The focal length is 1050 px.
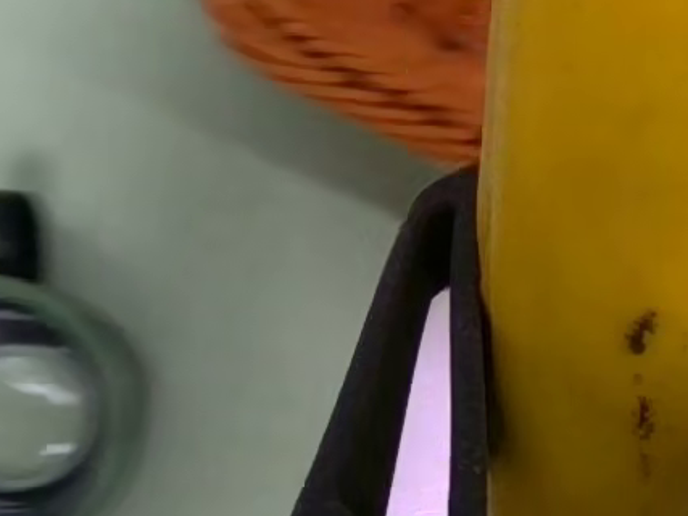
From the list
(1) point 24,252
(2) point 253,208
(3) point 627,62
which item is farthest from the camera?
(2) point 253,208

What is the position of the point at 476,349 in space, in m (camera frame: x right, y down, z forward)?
(0.012, 0.008, 0.096)

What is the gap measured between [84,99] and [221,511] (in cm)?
13.0

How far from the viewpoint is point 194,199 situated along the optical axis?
326mm

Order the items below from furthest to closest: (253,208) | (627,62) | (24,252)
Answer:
(253,208)
(24,252)
(627,62)

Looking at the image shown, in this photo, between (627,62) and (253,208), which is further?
(253,208)

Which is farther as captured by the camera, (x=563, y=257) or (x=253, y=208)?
(x=253, y=208)

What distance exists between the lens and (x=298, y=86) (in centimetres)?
26.2

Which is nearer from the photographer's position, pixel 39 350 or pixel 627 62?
pixel 627 62

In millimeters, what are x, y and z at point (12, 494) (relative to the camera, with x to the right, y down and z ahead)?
(-91, 66, 311)

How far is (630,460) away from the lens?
0.093 m

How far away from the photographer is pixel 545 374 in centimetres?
9.4

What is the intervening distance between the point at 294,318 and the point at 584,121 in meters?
0.243

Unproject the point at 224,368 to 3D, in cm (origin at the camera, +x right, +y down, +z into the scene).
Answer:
(-3.4, 3.3, 32.1)

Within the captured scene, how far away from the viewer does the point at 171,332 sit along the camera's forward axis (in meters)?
0.323

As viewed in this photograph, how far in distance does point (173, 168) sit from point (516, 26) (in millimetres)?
249

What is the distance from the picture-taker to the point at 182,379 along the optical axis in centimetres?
32.1

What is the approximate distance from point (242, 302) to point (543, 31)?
245mm

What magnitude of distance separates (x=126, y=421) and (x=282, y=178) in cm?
8.5

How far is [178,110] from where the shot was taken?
329 mm

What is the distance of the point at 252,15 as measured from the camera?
0.839 ft

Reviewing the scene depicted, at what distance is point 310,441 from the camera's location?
1.046 feet
